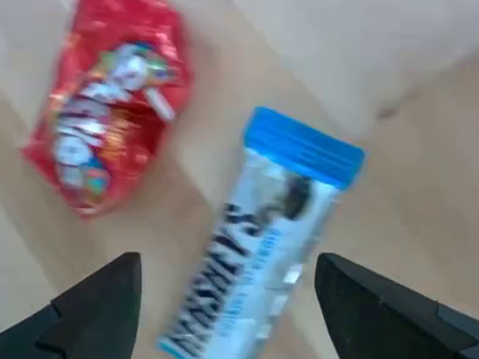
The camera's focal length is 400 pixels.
[request] If you swept your eyes up from the bottom edge of the picture, which of the red candy packet at (107, 118) or the blue-and-white candy bar would you come to first?
[reply] the blue-and-white candy bar
[request] If y grows downward from the top of the photo, does the blue-and-white candy bar have a bigger y than the red candy packet at (107, 118)?
[reply] yes
[request] Seen from the camera, in which direction would pushing the red candy packet at (107, 118) sideways first bring it nearer to the blue-and-white candy bar: left or right?
[reply] right
[request] Which side edge of the image is the blue-and-white candy bar not nearer to than the red candy packet at (107, 118), left or right?
[reply] left
